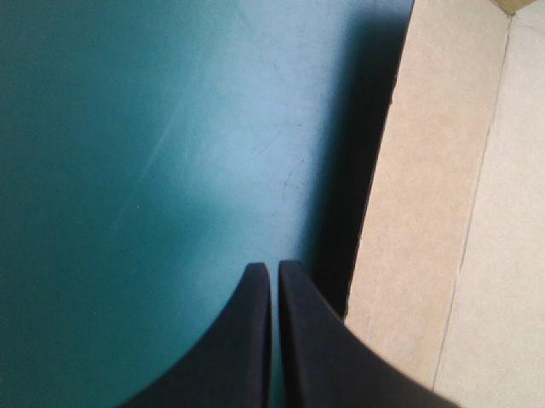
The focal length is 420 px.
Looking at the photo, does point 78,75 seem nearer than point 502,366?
Yes

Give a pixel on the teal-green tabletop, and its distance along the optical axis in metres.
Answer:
[153, 153], 0.218 metres

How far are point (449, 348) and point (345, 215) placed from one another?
0.110 meters

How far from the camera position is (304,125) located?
0.771 ft

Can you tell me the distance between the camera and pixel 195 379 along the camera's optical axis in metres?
0.065

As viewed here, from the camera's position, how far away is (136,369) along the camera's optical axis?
0.223 meters

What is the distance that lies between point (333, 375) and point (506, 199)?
0.245 metres

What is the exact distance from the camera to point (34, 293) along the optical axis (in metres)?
0.209

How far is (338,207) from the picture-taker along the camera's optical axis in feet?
0.798

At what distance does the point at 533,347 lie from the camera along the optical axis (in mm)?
280

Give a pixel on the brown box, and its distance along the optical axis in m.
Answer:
(443, 196), 0.244 m

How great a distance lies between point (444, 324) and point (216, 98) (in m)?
0.194

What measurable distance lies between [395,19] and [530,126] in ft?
0.365

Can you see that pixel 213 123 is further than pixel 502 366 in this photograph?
No

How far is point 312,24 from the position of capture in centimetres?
23.2

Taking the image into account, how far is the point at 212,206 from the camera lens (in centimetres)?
22.6

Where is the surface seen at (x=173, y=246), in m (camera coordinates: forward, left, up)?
(0.223, 0.051, -0.034)

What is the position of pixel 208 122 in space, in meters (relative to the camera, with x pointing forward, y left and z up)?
(0.223, 0.032, 0.032)
